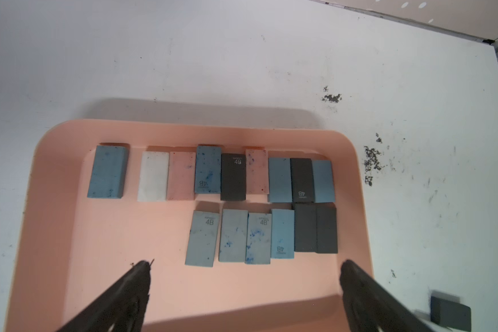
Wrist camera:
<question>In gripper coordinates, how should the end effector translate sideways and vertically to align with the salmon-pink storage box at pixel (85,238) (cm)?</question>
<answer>14.1 left / 4.3 down</answer>
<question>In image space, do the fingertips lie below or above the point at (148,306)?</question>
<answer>above</answer>
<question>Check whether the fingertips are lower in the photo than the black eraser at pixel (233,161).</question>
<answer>yes</answer>
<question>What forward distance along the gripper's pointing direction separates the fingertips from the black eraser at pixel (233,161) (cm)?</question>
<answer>11.4</answer>
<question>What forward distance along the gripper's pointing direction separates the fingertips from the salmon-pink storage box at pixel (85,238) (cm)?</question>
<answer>5.8</answer>
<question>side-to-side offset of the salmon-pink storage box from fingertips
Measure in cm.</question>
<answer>14.1 left</answer>
